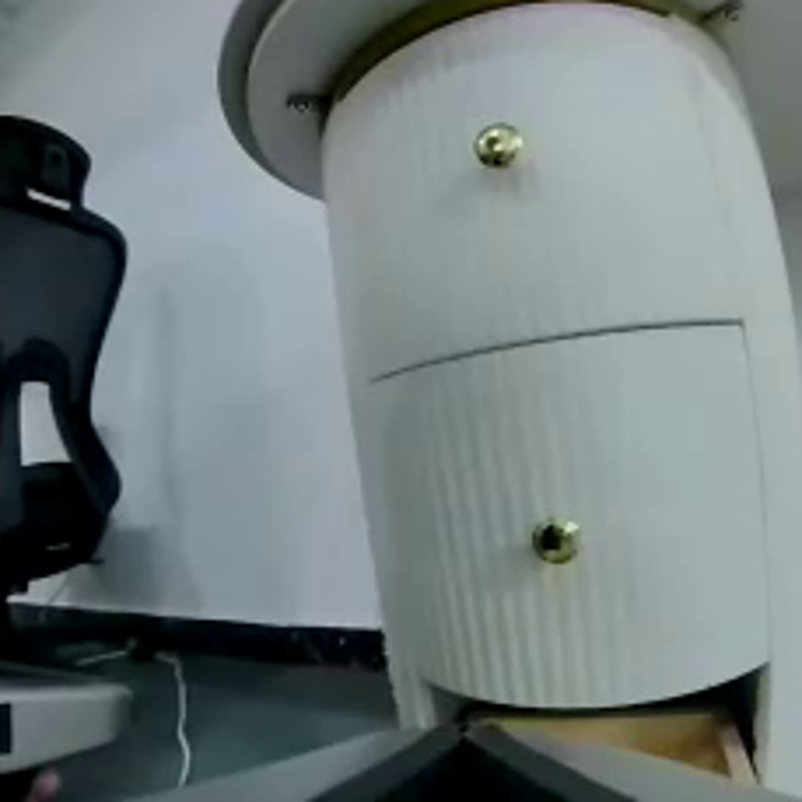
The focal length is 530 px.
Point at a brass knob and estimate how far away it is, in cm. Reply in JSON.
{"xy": [499, 145], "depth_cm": 26.5}
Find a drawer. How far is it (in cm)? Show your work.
Position in the image: (632, 436)
Opposite edges: (547, 345), (592, 707)
Size in pixels = √((592 - 547)² + (707 - 345)²) = 365 px
Actual size ≈ 21.1 cm
Depth = focal length · actual size / size in pixels = 530 · 21.1 / 365 = 30.6 cm
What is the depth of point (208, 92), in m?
1.021
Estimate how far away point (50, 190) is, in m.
0.781
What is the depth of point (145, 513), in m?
1.167
